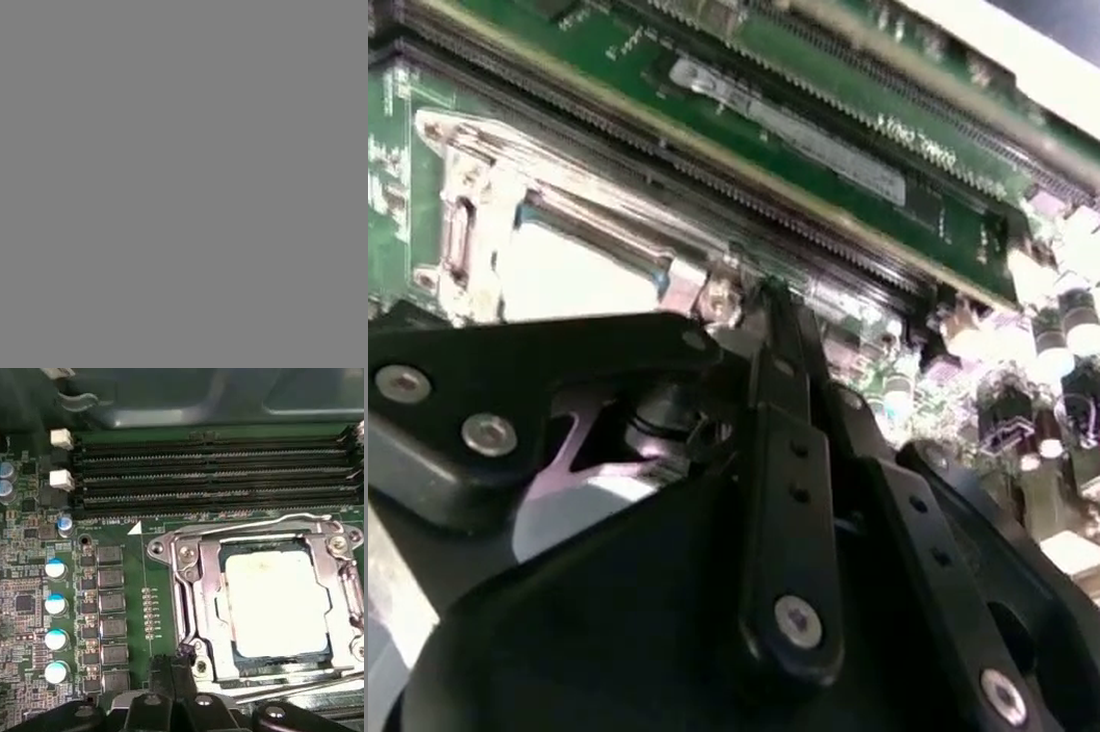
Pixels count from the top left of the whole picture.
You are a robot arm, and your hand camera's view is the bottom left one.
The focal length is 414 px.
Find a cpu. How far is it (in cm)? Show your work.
Pixel: (272, 606)
Edges: (273, 551), (284, 655)
Span in pixels = sqrt((284 - 273)^2 + (655 - 551)^2) = 105 px
Physical span: about 4.4 cm
Depth = focal length * physical span / span in pixels = 414 * 4.4 / 105 = 17.3 cm
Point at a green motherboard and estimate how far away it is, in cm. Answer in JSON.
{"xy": [21, 569], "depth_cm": 18.2}
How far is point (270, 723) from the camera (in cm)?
10.2
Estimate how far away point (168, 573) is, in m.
0.186
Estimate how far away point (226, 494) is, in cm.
19.9
